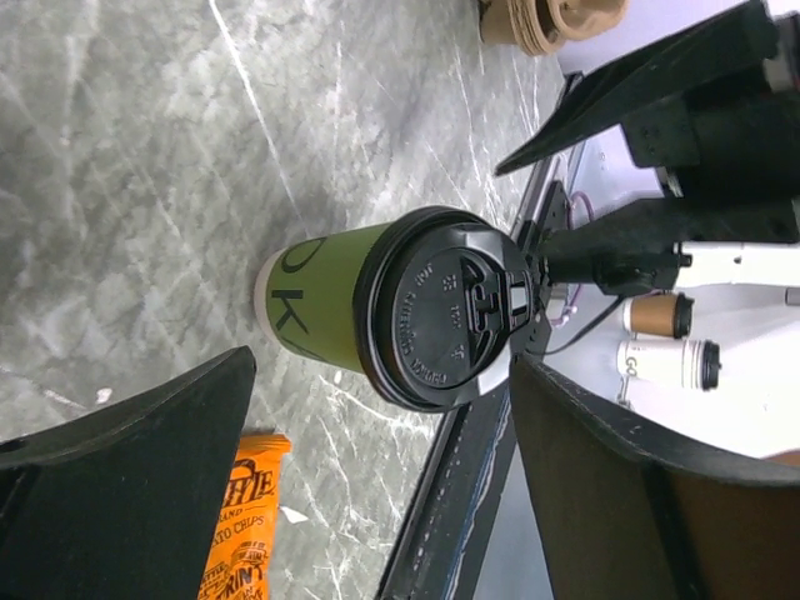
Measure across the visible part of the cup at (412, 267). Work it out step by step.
Physical size ≈ 7.3 cm
Edge pixels: (359, 372), (443, 208)
Size in the image = √((443 − 359)² + (372 − 208)²) = 184 px
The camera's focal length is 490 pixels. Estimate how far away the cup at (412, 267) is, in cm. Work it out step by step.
Distance = focal length × physical size / size in the image = 490 × 7.3 / 184 = 19.4 cm
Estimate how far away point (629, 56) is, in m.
0.230
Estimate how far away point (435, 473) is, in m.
0.428
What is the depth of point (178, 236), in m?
0.232
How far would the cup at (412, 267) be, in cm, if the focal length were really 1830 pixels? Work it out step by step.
Distance = focal length × physical size / size in the image = 1830 × 7.3 / 184 = 72.6 cm
